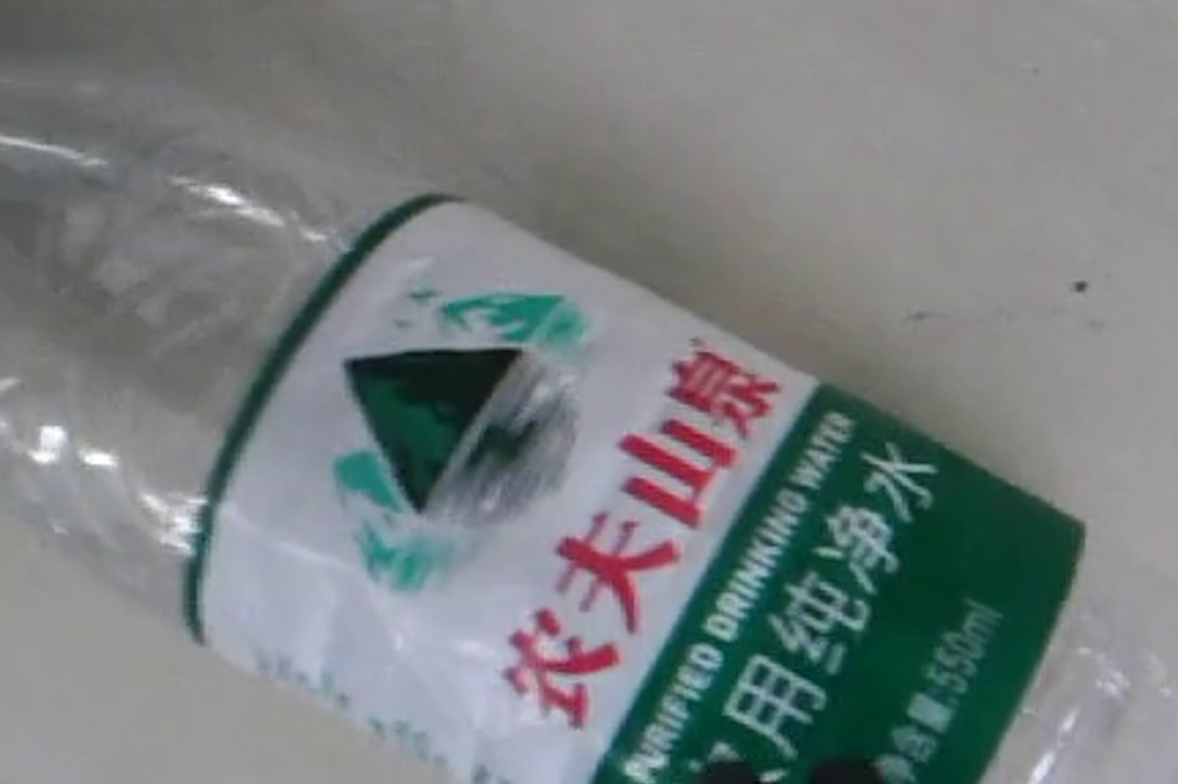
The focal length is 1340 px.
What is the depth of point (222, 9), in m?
0.196
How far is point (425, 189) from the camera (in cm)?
19.7
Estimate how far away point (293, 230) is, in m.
0.169
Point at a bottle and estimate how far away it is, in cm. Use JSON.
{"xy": [444, 476], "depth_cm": 15.7}
